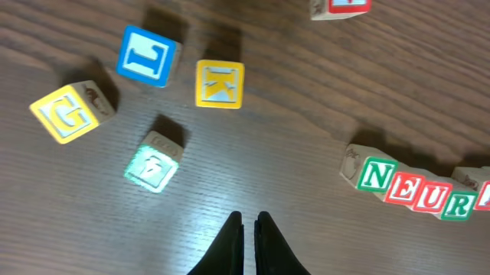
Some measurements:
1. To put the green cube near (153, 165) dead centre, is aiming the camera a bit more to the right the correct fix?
No.
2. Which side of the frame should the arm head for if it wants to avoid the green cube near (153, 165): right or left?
Right.
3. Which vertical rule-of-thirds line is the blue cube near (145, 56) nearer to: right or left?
Left.
